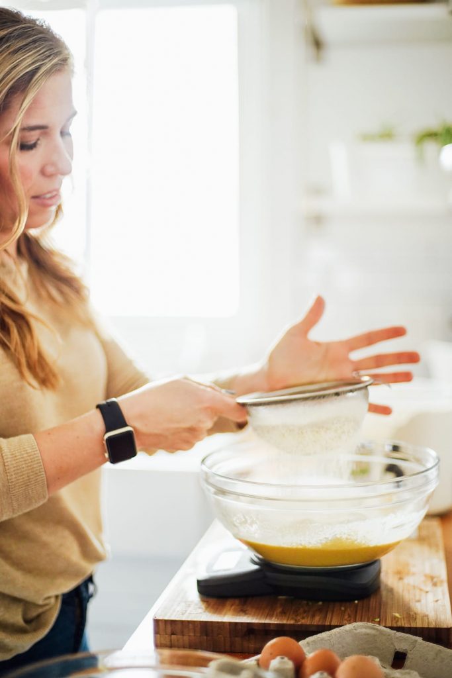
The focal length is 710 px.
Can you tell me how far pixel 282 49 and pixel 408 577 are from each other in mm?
1794

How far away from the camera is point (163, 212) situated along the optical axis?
2.57m

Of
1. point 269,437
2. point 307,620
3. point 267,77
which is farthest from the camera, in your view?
point 267,77

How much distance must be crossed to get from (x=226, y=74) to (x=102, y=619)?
6.00 feet

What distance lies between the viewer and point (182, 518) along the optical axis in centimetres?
203

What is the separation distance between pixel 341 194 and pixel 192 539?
3.67ft

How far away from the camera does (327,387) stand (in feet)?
3.78

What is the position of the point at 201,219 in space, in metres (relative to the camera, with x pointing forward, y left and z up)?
(2.54, 0.09, 0.43)

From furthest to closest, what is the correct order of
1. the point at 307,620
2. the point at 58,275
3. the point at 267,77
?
1. the point at 267,77
2. the point at 58,275
3. the point at 307,620

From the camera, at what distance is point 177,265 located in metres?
2.59

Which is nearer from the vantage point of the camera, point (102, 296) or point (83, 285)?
point (83, 285)

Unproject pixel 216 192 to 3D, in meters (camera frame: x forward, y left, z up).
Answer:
(2.51, 0.03, 0.52)

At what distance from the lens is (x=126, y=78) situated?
2518mm

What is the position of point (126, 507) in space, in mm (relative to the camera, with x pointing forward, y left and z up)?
(2082, 295, -497)

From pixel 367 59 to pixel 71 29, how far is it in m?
1.02

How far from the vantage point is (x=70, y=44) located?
2436 mm

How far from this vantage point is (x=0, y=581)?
105cm

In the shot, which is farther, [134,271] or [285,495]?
[134,271]

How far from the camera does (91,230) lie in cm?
261

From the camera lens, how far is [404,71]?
2223mm

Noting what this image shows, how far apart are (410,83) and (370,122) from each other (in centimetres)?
17

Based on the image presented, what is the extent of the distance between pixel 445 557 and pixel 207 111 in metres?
1.82
